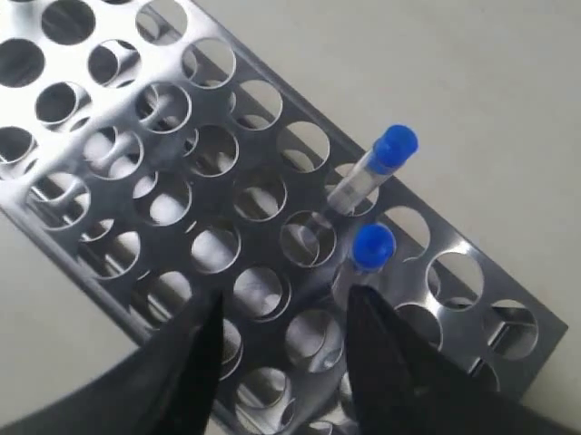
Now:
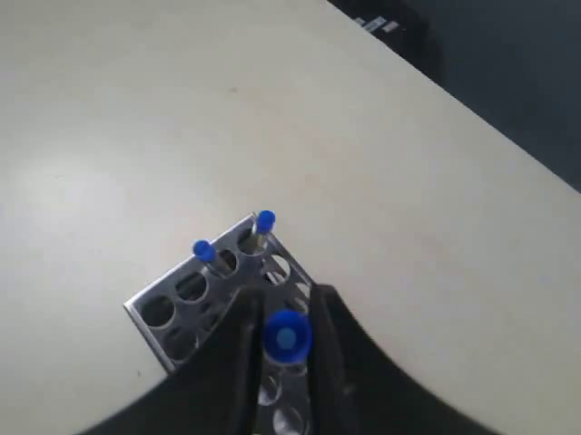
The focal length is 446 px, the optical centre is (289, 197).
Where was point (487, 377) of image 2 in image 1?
[446, 137]
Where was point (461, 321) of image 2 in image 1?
[413, 74]
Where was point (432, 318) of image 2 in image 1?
[375, 75]
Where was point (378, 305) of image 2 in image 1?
[301, 67]
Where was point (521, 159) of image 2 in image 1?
out of view
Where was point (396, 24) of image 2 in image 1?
out of view
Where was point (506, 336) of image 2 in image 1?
[470, 86]
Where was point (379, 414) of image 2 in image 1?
on the gripper
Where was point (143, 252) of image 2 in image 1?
out of view
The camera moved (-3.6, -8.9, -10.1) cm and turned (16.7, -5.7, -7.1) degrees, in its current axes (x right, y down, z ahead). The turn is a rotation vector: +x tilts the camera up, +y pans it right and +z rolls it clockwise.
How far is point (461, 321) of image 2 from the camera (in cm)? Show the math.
Same point in image 1: (413, 74)
Lens distortion: small
Without the rotation = (413, 74) rotated by (-16.7, 5.7, 7.1) degrees = (464, 224)
Shift in y = 224 - 321 = -97 px
Pixels from centre = 224 - 197 = 27 px
Depth = (focal length * move down - pixels from centre * move ahead) / shift = (446 * (-8.9) - 27 * (-10.1)) / (-97) = (-3969.4 - (-272.7)) / (-97) = -3696.7 / (-97) = 38.1 cm
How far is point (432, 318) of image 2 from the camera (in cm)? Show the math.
Same point in image 1: (375, 75)
Lens distortion: small
Without the rotation = (375, 75) rotated by (-16.7, 5.7, 7.1) degrees = (425, 220)
Shift in y = 220 - 318 = -98 px
Pixels from centre = 220 - 197 = 23 px
Depth = (focal length * move down - pixels from centre * move ahead) / shift = (446 * (-8.9) - 23 * (-10.1)) / (-98) = (-3969.4 - (-232.3)) / (-98) = -3737.1 / (-98) = 38.1 cm
